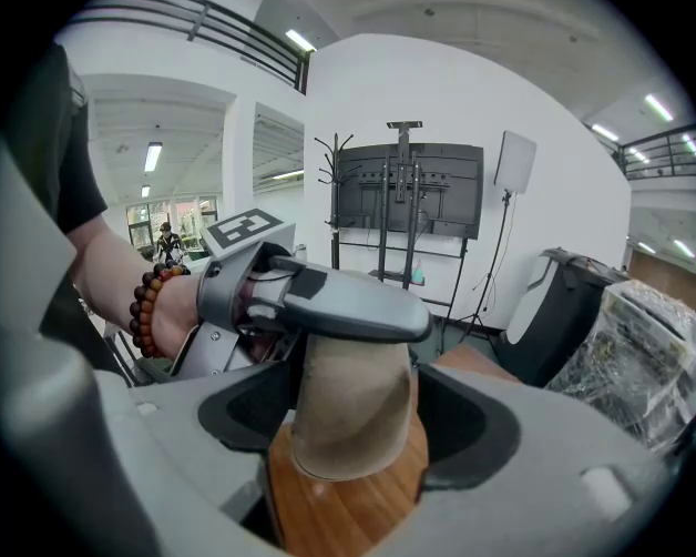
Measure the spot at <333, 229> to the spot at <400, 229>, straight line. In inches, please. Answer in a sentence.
The 3D distance between the spot at <333, 229> and the spot at <400, 229> comes to 20.5 in.

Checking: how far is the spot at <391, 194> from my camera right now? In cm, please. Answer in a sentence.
Relative to the camera, the spot at <391, 194> sits at a depth of 112.2 cm.

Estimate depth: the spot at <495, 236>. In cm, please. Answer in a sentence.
The spot at <495, 236> lies at roughly 112.5 cm from the camera.

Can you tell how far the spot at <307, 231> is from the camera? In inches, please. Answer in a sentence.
Seen from the camera, the spot at <307, 231> lies at a depth of 83.9 in.

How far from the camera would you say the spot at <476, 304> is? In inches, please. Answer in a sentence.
Measured from the camera, the spot at <476, 304> is 54.0 in away.

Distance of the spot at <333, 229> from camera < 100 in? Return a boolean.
True

